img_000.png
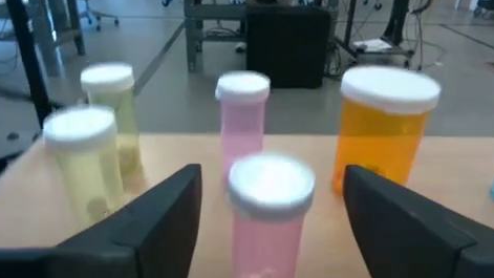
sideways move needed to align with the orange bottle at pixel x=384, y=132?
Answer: 5.7 cm to the right
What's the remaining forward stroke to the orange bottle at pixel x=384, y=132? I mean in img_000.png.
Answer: 5.4 cm
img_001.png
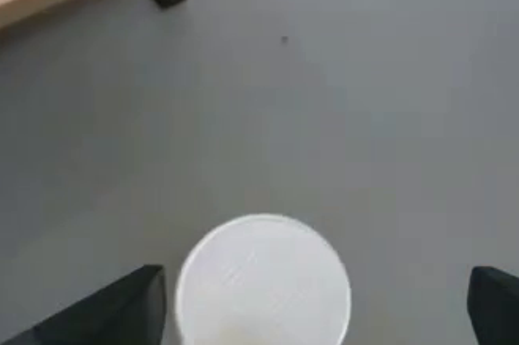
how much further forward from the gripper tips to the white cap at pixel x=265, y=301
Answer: 2.1 cm
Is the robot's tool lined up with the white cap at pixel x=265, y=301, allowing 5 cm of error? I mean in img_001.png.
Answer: Yes
